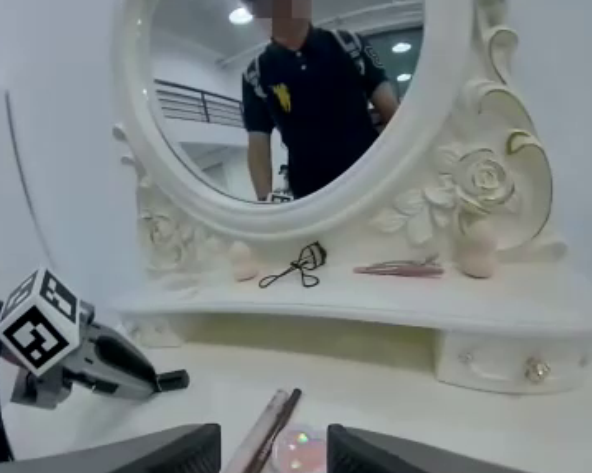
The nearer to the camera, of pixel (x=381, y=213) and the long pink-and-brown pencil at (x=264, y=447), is the long pink-and-brown pencil at (x=264, y=447).
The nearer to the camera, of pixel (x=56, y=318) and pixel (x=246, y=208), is pixel (x=56, y=318).
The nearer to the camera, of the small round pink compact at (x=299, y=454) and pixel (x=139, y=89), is the small round pink compact at (x=299, y=454).
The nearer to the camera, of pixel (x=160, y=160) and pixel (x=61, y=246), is pixel (x=160, y=160).
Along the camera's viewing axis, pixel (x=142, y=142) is 40.8 cm out.
